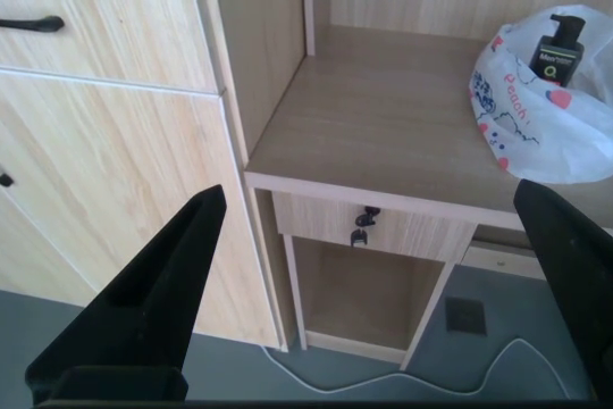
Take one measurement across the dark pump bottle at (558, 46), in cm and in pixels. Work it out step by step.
Actual size: about 5.8 cm
Endpoints: (541, 39), (581, 57)
Size in pixels = sqrt((581 - 541)^2 + (57 - 39)^2) = 44 px
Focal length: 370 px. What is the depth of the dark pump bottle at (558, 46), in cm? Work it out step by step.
Distance = focal length * actual size / size in pixels = 370 * 5.8 / 44 = 48.8 cm
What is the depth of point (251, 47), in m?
0.434
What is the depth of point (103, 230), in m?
0.636
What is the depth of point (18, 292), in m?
0.965
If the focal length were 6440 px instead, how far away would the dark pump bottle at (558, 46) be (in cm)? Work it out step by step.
Distance = focal length * actual size / size in pixels = 6440 * 5.8 / 44 = 848.9 cm
